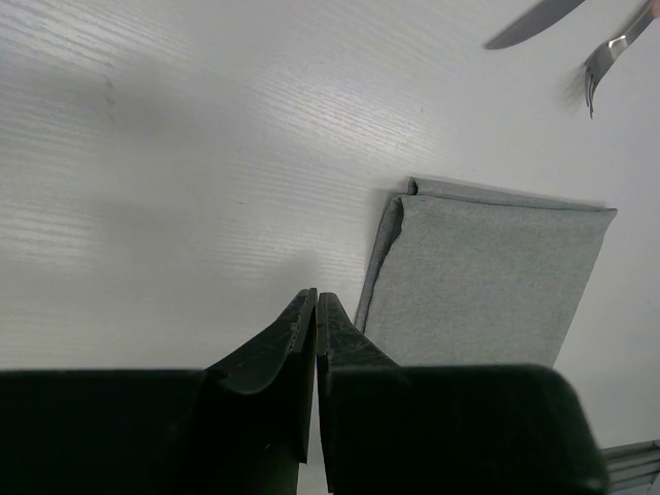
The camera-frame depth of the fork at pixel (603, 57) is 31 cm.
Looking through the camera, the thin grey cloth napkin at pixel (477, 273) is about 34 cm away.
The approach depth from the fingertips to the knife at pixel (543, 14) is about 22 cm.
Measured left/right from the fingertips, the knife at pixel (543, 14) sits 15 cm to the right.
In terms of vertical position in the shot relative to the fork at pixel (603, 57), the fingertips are further down.
